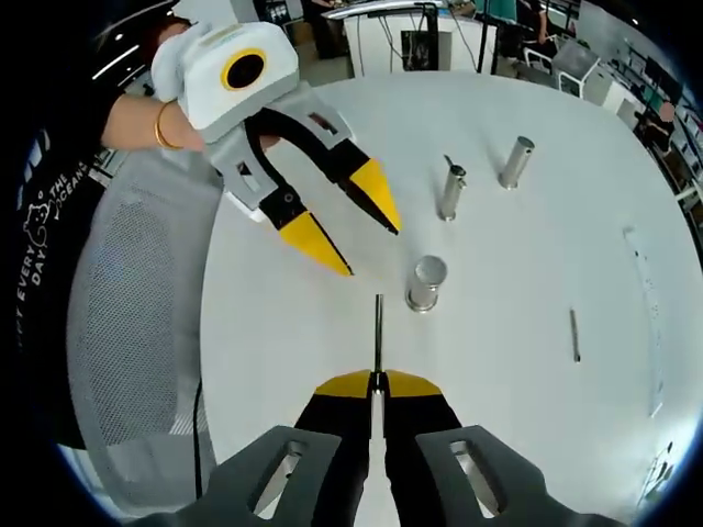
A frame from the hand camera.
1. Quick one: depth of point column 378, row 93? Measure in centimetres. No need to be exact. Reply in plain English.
Point column 378, row 93 appears at a camera distance of 32cm.
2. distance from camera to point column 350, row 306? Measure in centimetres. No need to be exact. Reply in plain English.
As far as I can tell, point column 350, row 306 is 19cm from the camera.
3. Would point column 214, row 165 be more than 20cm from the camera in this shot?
No
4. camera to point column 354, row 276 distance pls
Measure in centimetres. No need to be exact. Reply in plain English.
The picture puts point column 354, row 276 at a depth of 20cm.
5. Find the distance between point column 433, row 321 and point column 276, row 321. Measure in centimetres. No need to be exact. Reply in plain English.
The direct distance between point column 433, row 321 and point column 276, row 321 works out to 14cm.
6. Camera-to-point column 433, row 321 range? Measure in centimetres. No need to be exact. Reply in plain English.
From where the picture was taken, point column 433, row 321 is about 18cm away.
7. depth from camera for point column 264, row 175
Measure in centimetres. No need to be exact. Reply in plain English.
In camera coordinates, point column 264, row 175 has a depth of 12cm.
